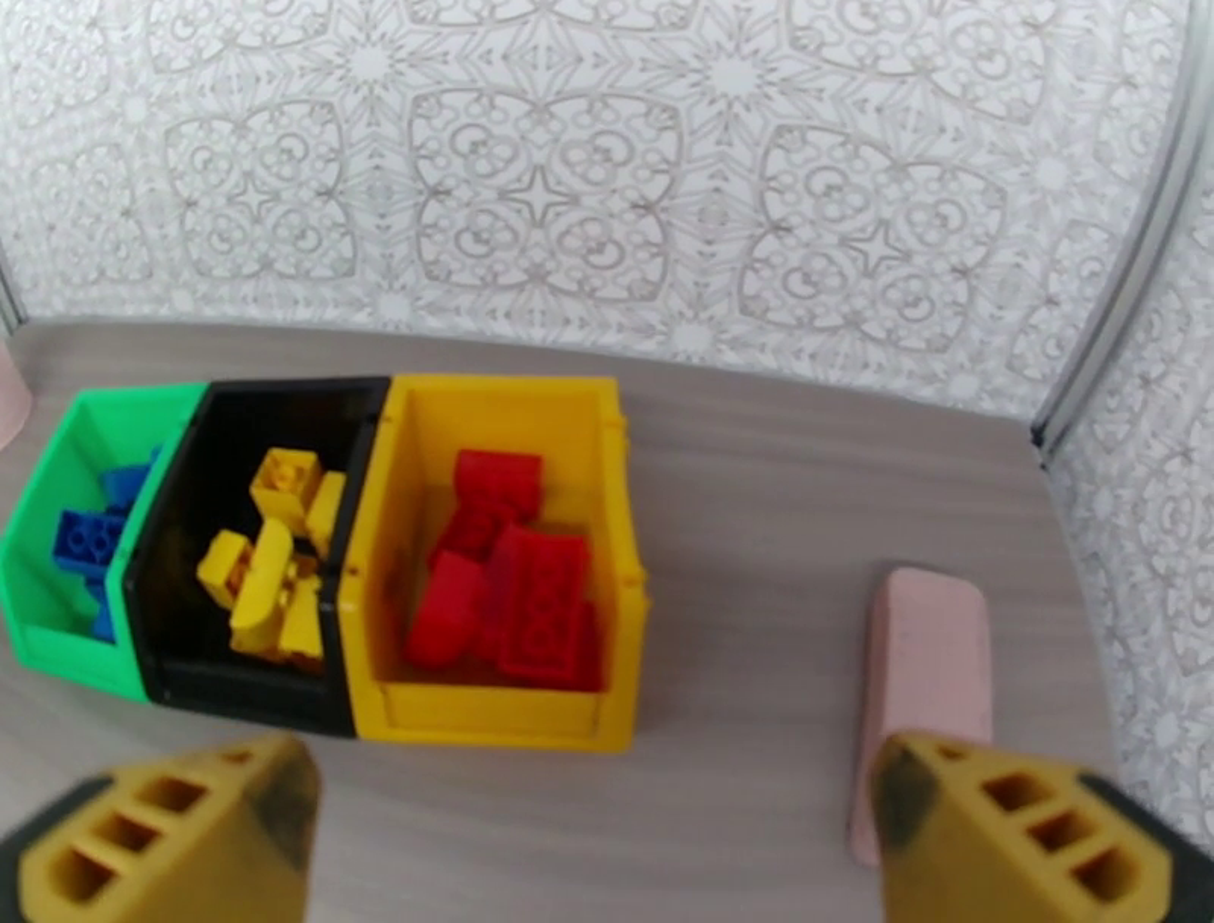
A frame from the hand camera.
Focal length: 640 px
What does the yellow bin at <566, 421> measure across, in inches? -> About 4.8 in
What is the true 3D distance from the black container at <191, 668> to the green bin at <111, 427>, in inches? -> About 7.8 in
